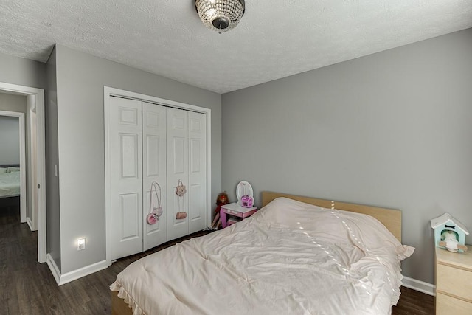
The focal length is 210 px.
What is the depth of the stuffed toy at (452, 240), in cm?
179.9
